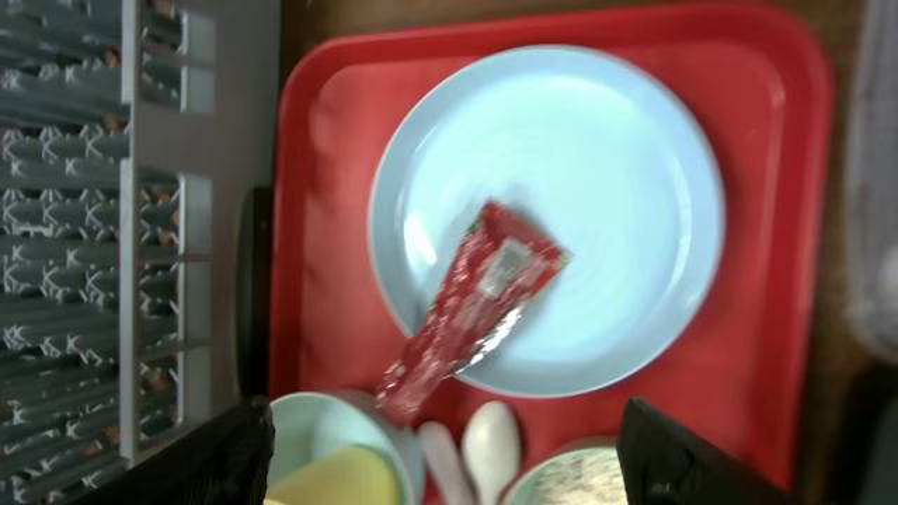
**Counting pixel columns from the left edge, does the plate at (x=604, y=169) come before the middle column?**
No.

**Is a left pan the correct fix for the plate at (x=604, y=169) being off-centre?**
No.

